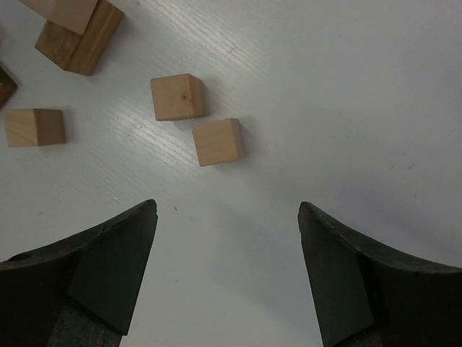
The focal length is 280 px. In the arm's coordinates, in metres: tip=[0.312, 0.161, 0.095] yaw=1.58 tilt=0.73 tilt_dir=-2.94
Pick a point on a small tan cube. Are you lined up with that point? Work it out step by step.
Small tan cube: pixel (217, 139)
Going straight down, the gripper lands at: (248, 178)
Gap right in the image ≈ -0.018 m
Gap up in the image ≈ 0.033 m
Image right, in the arm's axes = (cos(yaw), sin(yaw)) = (cos(1.58), sin(1.58)) = (-0.009, 1.000)
Image up, in the arm's axes = (-sin(yaw), cos(yaw)) = (-1.000, -0.009)
Move = gap right * image right + gap up * image up = -0.018 * (-0.009, 1.000) + 0.033 * (-1.000, -0.009) = (-0.033, -0.018) m
Goal = tip + move = (0.312, 0.161) + (-0.033, -0.018) = (0.279, 0.143) m
Distance to move = sqrt((-0.033)^2 + (-0.018)^2) = 0.038 m
Lined up (within 0.02 m)? 0.038 >= 0.02, so no
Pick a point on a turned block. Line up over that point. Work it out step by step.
Turned block: pixel (177, 94)
Going straight down, the gripper lands at: (248, 178)
Gap right in the image ≈ -0.046 m
Gap up in the image ≈ 0.064 m
Image right, in the arm's axes = (cos(yaw), sin(yaw)) = (cos(1.58), sin(1.58)) = (-0.009, 1.000)
Image up, in the arm's axes = (-sin(yaw), cos(yaw)) = (-1.000, -0.009)
Move = gap right * image right + gap up * image up = -0.046 * (-0.009, 1.000) + 0.064 * (-1.000, -0.009) = (-0.064, -0.047) m
Goal = tip + move = (0.312, 0.161) + (-0.064, -0.047) = (0.248, 0.114) m
Distance to move = sqrt((-0.064)^2 + (-0.047)^2) = 0.079 m
Lined up before the move (within 0.02 m)? 0.079 >= 0.02, so no
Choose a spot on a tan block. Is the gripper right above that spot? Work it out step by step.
Tan block: pixel (71, 14)
Going straight down, the gripper lands at: (248, 178)
Gap right in the image ≈ -0.111 m
Gap up in the image ≈ 0.114 m
Image right, in the arm's axes = (cos(yaw), sin(yaw)) = (cos(1.58), sin(1.58)) = (-0.009, 1.000)
Image up, in the arm's axes = (-sin(yaw), cos(yaw)) = (-1.000, -0.009)
Move = gap right * image right + gap up * image up = -0.111 * (-0.009, 1.000) + 0.114 * (-1.000, -0.009) = (-0.113, -0.112) m
Goal = tip + move = (0.312, 0.161) + (-0.113, -0.112) = (0.199, 0.049) m
Distance to move = sqrt((-0.113)^2 + (-0.112)^2) = 0.159 m
Lined up (within 0.02 m)? 0.159 >= 0.02, so no
